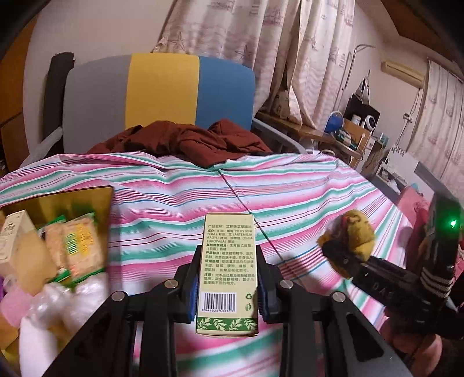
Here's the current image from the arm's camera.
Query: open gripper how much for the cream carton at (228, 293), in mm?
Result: Something like 29mm.
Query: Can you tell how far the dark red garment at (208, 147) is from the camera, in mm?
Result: I'd estimate 405mm.
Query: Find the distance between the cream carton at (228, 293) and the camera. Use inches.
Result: That's 3in.
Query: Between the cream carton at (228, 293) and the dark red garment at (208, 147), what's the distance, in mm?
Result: Roughly 373mm in a straight line.
